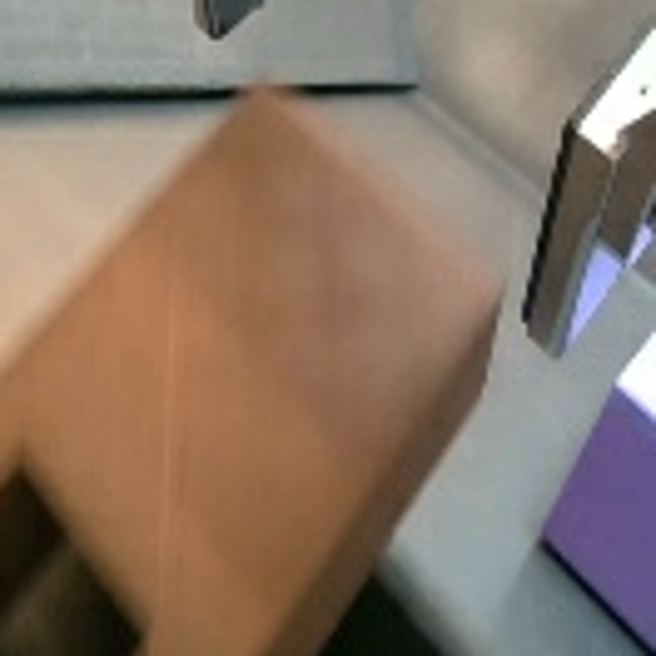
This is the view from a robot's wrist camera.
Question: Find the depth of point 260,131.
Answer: Around 0.15 m.

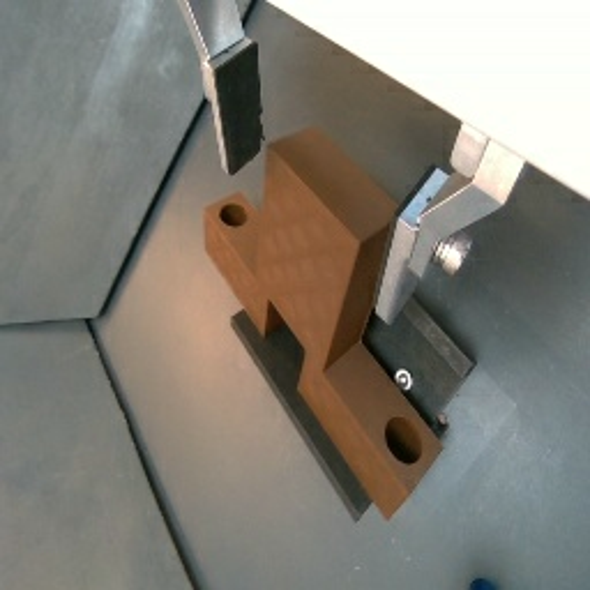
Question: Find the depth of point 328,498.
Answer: Around 0.23 m.

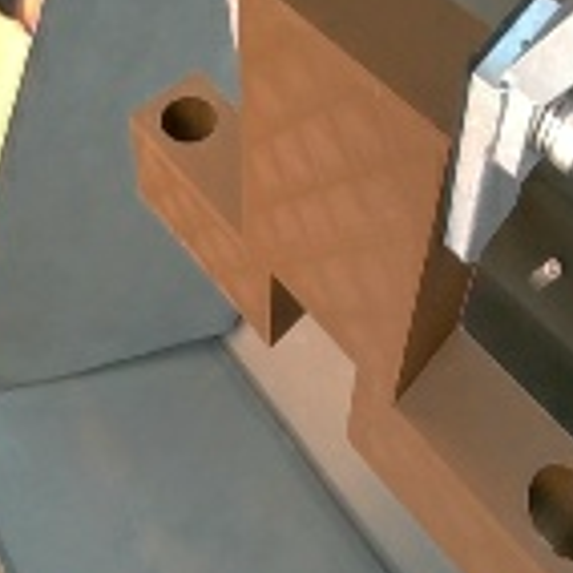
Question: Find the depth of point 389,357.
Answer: Around 0.15 m.

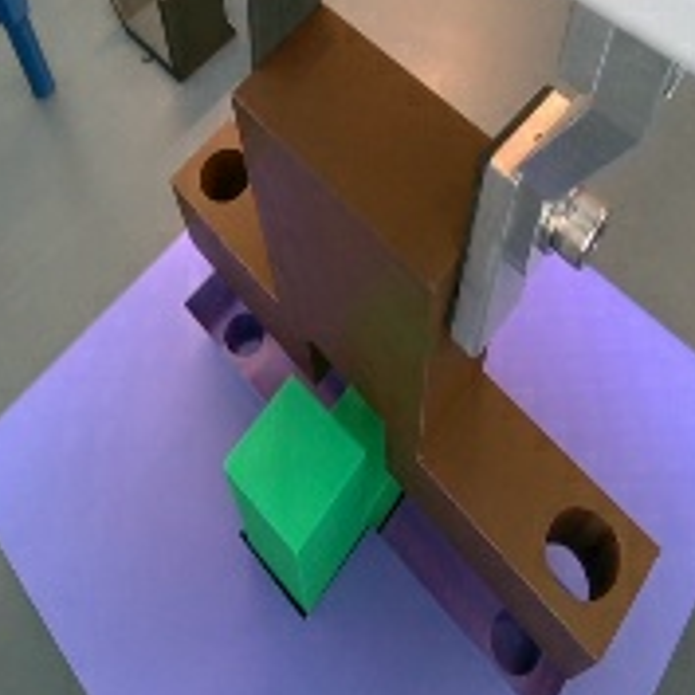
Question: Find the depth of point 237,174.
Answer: Around 0.25 m.

